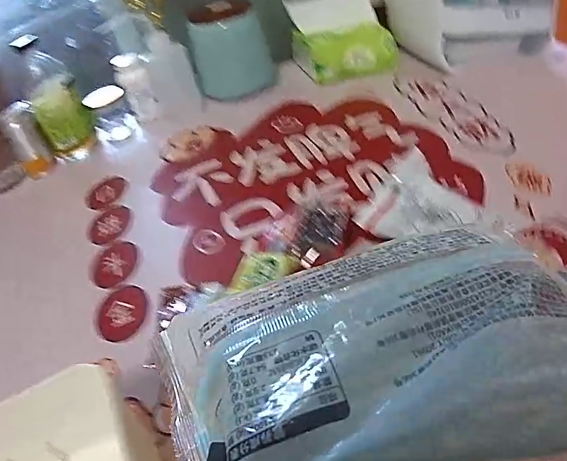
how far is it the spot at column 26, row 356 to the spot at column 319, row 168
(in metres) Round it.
0.36
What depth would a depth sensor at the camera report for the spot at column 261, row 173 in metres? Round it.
0.51
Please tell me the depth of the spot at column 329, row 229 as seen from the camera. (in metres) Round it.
0.40
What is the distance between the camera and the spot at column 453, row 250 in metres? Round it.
0.14
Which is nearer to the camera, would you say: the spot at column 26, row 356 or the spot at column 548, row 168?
spot at column 26, row 356
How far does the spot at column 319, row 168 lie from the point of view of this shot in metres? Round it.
0.50
